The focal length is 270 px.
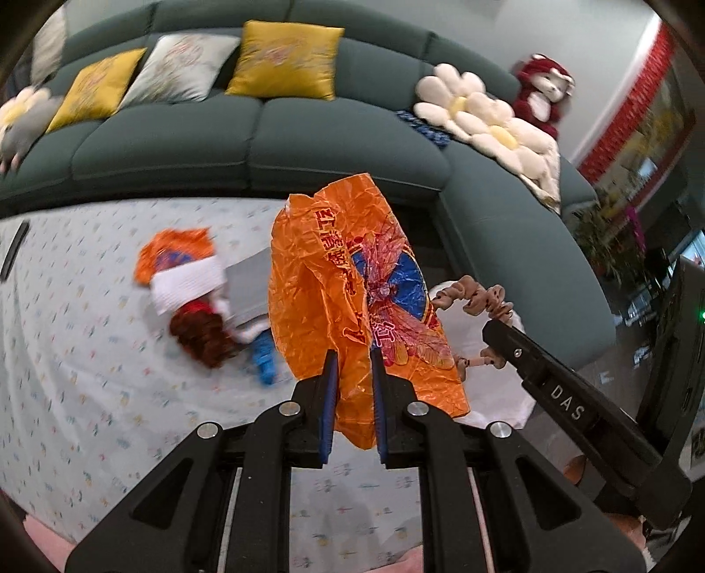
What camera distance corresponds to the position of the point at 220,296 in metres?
0.307

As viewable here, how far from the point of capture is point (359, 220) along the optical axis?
0.157 meters

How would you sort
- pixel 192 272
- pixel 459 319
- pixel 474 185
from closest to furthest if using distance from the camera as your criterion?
pixel 192 272 → pixel 459 319 → pixel 474 185

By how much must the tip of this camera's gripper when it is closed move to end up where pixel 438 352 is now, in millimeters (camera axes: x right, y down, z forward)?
(47, 2, 11)

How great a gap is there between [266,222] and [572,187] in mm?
1522

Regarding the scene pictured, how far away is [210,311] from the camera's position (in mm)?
292

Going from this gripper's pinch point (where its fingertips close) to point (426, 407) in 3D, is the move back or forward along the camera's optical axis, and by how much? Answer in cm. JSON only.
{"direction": "back", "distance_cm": 5.3}

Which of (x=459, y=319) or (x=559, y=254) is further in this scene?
(x=559, y=254)

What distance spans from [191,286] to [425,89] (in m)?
1.337

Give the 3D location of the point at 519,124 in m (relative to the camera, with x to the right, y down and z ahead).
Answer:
(0.899, -0.874, 1.069)

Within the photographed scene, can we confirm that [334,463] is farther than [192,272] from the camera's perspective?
No

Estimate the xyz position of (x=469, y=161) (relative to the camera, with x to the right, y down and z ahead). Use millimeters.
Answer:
(475, -512, 955)

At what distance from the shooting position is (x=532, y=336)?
0.574 meters

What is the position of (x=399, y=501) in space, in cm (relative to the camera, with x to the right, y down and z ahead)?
(5.5, 26.0, 24.7)

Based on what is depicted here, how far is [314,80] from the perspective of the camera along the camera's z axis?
0.836 metres

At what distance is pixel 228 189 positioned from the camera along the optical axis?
817mm

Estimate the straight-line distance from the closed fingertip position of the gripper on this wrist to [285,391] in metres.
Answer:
0.203

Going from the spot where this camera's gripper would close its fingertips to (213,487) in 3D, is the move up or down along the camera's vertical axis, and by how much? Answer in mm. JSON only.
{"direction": "down", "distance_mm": 18}

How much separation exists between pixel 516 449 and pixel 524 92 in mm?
1996

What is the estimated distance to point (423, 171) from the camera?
2.860 ft

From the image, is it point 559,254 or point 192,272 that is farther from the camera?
point 559,254

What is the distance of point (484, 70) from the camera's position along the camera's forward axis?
104.1cm

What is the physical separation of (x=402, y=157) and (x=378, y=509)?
3.062 feet

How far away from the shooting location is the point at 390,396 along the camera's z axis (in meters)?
0.087

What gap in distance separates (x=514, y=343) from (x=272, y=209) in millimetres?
426

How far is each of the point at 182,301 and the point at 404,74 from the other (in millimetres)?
1377

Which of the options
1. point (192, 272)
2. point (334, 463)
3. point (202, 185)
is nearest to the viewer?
point (334, 463)
